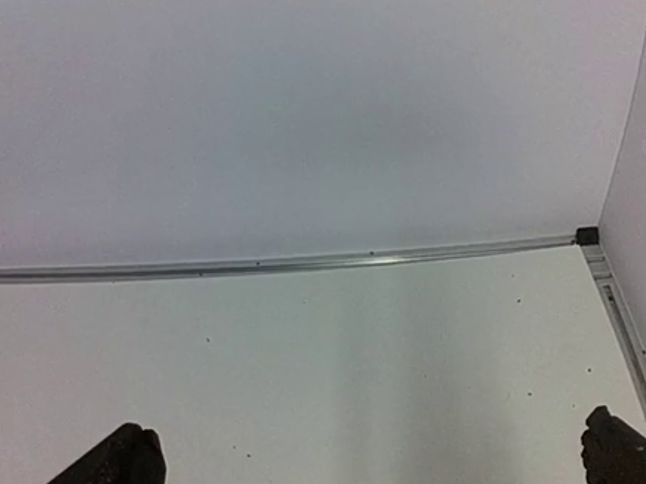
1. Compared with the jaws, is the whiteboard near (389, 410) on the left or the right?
right
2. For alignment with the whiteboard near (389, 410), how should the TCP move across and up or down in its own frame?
right by 2.0 centimetres, down by 31.7 centimetres
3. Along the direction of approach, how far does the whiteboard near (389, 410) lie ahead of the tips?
approximately 27.8 centimetres
